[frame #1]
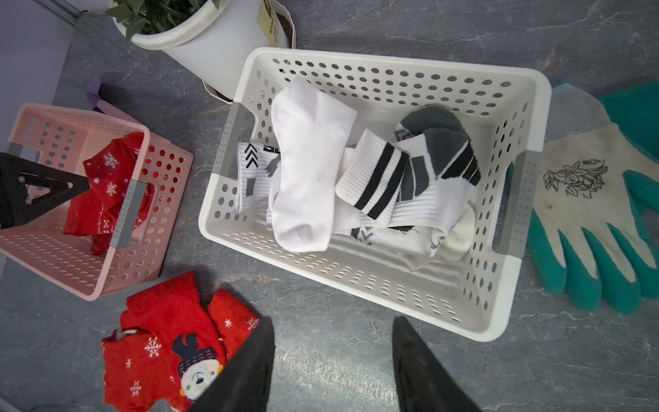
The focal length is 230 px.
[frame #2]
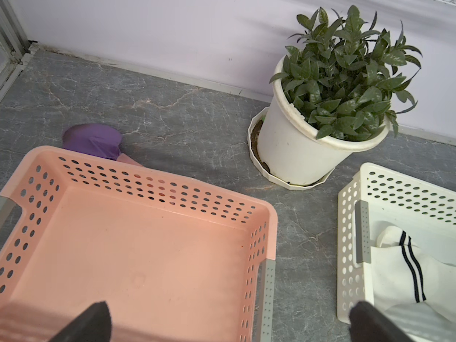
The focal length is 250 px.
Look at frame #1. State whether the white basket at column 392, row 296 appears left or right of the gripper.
Right
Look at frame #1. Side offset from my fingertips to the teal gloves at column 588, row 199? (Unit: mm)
Right by 237 mm
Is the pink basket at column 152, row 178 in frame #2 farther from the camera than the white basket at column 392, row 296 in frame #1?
Yes
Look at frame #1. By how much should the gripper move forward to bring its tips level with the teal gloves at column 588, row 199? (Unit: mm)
Around 131 mm
